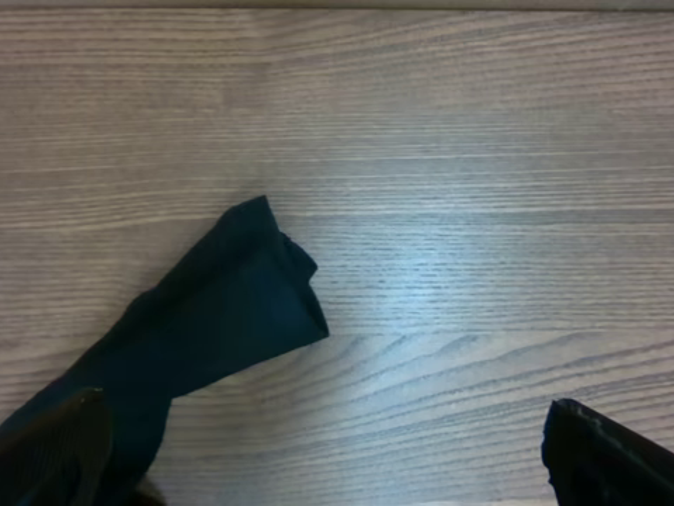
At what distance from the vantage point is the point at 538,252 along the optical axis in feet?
1.14

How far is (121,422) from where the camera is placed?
0.30 m

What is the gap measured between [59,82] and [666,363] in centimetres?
50.6

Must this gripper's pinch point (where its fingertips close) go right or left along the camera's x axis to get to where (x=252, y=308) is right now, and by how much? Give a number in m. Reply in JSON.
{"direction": "left", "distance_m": 0.051}

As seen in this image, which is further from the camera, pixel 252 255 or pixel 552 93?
pixel 552 93

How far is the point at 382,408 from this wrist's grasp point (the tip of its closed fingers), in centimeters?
25.1

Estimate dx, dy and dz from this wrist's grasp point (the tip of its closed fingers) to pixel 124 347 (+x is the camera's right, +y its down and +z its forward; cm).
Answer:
(-13.2, 2.6, 18.9)

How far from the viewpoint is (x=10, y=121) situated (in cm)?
33.6

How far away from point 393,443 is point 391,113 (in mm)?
246

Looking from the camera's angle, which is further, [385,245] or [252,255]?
[385,245]

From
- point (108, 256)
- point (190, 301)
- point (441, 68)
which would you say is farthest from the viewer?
point (441, 68)

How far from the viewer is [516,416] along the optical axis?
13.19 inches

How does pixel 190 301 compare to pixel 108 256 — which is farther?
pixel 108 256

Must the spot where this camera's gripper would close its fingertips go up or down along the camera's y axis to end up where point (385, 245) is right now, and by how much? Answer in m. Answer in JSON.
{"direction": "up", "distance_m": 0.040}

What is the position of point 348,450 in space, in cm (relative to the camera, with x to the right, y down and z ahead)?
(0.9, 14.2, 32.7)

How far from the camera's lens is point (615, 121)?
1.182 feet

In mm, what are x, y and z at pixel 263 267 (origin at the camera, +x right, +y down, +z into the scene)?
(-46, 9, 283)

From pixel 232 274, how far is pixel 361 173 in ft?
0.42

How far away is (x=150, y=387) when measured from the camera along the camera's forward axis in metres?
0.29

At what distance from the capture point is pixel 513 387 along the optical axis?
0.34 metres

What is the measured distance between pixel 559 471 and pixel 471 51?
1.123 ft

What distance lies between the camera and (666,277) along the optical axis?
1.149 ft

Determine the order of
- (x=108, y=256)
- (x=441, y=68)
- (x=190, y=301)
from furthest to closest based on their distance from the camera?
(x=441, y=68) > (x=108, y=256) > (x=190, y=301)

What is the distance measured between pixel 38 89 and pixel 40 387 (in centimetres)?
22.1

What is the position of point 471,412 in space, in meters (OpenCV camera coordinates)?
(0.098, 0.117, 0.334)

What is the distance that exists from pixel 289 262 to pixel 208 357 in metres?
0.08

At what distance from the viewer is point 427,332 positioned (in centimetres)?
33.7
